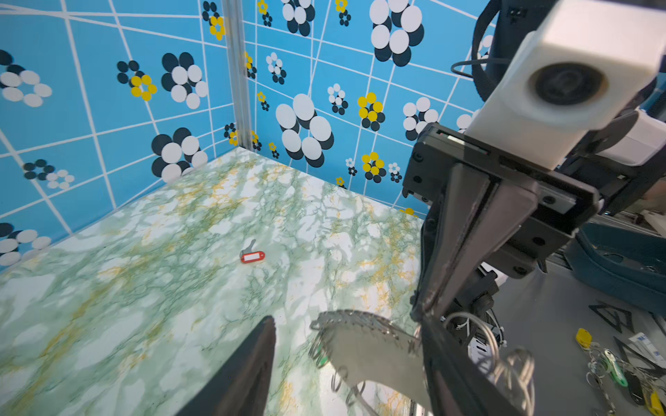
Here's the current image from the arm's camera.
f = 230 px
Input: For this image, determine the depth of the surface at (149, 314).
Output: Approx. 15.2 in.
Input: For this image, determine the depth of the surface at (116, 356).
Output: Approx. 13.4 in.
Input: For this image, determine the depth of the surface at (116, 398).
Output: Approx. 12.2 in.
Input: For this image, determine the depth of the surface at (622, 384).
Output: Approx. 16.9 in.
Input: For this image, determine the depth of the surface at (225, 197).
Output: Approx. 24.8 in.
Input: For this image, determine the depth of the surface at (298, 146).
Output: Approx. 32.3 in.
